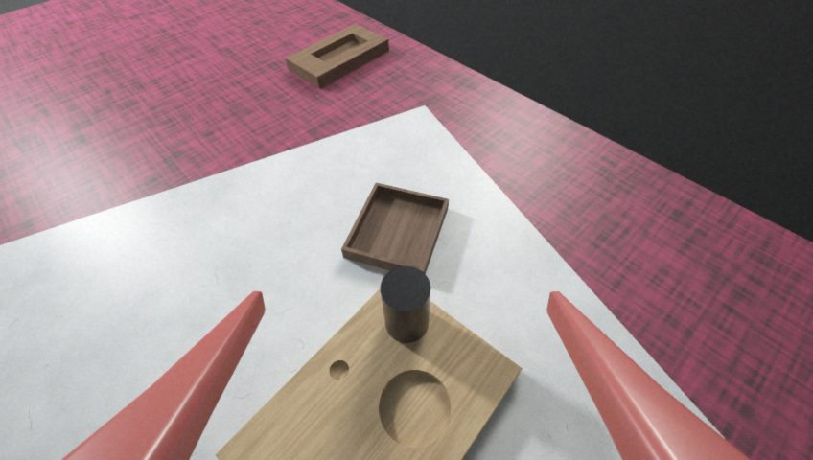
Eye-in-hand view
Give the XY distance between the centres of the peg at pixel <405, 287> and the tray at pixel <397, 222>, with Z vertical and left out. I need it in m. 0.088 metres.
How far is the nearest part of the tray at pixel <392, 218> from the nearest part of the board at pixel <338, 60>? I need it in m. 0.183 metres.
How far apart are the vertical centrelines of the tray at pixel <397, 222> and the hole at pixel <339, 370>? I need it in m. 0.125 metres.
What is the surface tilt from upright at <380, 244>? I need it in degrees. 90 deg.
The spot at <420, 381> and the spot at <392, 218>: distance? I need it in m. 0.141 metres.
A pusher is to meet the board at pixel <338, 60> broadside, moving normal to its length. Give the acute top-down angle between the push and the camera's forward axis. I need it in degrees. 46 deg.
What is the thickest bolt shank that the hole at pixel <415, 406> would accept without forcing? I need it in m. 0.044 metres.
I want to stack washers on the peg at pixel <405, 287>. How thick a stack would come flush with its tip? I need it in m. 0.049 metres.
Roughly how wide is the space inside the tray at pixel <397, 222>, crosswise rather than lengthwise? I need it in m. 0.062 metres.
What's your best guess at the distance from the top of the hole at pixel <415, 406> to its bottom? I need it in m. 0.006 metres.
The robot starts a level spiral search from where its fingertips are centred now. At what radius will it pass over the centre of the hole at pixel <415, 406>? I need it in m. 0.006 metres.
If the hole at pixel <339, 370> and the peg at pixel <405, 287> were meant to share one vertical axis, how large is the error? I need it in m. 0.055 metres.
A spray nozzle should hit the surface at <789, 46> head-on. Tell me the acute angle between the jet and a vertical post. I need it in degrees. 90 deg.
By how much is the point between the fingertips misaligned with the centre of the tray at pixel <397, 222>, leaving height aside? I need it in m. 0.137 metres.
